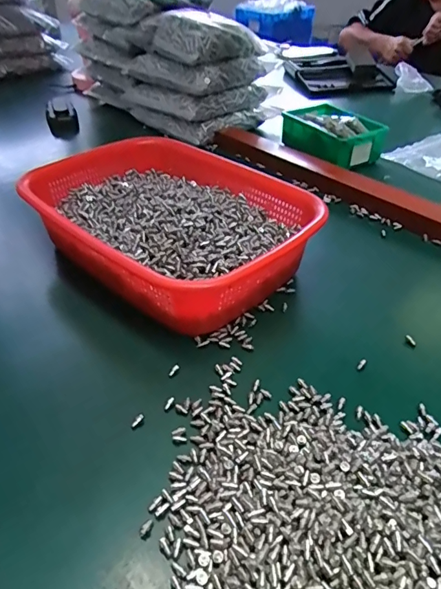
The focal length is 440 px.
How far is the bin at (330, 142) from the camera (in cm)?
69.5
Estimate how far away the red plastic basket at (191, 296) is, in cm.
46.2
